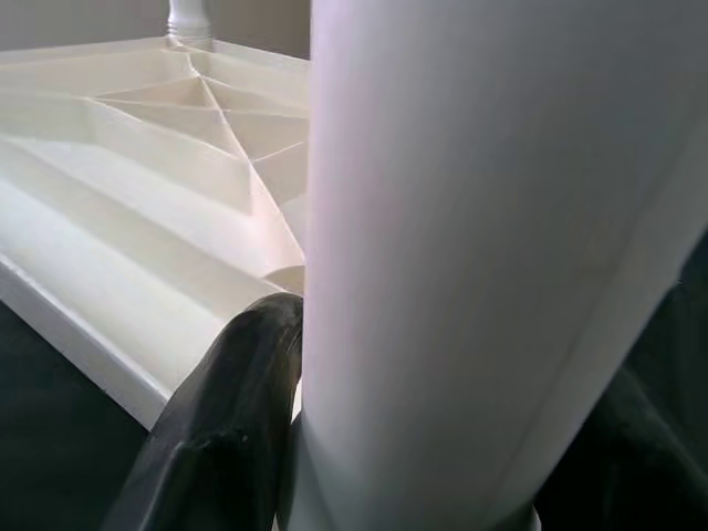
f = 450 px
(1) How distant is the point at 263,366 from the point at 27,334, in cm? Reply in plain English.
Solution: Somewhere around 19.1 cm.
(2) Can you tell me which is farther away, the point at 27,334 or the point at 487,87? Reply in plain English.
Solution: Farther: the point at 27,334
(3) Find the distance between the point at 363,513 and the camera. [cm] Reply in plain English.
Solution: That's 6.0 cm.
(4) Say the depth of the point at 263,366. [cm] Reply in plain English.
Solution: Roughly 6.4 cm.
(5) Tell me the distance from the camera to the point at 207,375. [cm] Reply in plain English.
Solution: Depth: 6.3 cm.
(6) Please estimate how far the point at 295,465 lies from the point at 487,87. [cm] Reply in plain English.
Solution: Approximately 5.7 cm.
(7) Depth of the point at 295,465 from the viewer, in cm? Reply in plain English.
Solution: I'd estimate 6.7 cm.
